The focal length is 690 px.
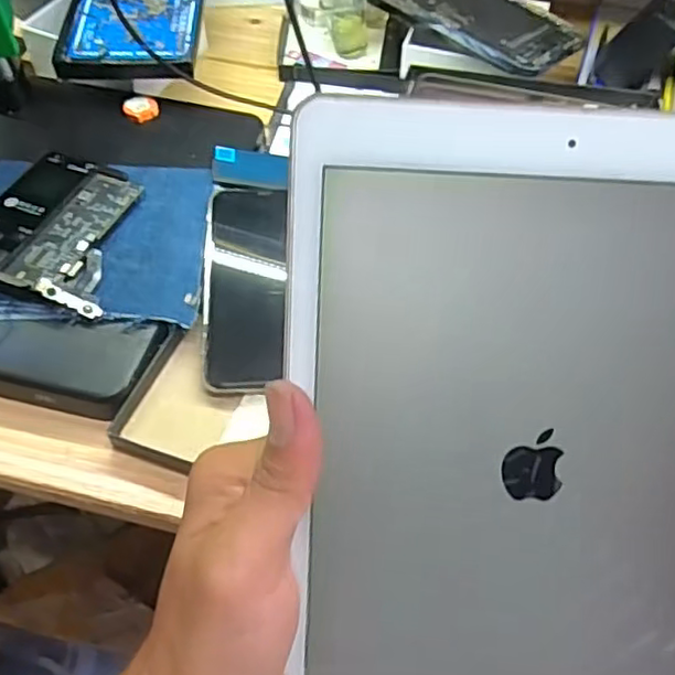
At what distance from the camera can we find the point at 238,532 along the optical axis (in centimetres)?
20.7

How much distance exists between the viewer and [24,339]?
38.6 cm

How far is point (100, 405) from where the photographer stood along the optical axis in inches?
14.67

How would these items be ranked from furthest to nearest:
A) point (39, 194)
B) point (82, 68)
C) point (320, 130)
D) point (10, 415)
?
point (82, 68) → point (39, 194) → point (10, 415) → point (320, 130)

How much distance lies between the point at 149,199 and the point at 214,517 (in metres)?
0.28

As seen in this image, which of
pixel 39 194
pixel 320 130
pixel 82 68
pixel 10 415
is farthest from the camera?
pixel 82 68

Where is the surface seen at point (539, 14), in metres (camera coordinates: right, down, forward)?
(0.152, -0.243, 0.509)

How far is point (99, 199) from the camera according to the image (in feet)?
1.42

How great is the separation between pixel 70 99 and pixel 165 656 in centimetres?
42.2

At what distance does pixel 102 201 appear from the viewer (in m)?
0.43

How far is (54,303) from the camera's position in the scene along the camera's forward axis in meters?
0.39

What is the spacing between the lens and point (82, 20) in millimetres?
511

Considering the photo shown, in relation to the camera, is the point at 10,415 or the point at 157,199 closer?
the point at 10,415

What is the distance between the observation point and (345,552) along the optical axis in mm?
324

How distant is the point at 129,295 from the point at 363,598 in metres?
0.21

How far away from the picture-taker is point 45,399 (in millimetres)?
379

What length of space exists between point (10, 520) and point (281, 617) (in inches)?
26.56

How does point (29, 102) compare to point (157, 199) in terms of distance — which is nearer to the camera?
point (157, 199)

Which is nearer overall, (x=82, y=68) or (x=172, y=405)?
(x=172, y=405)

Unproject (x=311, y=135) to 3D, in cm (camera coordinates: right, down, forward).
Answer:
(-0.8, -6.0, 20.1)

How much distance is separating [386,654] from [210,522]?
14.2 cm

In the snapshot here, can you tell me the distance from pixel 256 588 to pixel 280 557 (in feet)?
0.04

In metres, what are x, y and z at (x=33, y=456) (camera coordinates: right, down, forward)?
(-0.162, 0.063, 0.374)
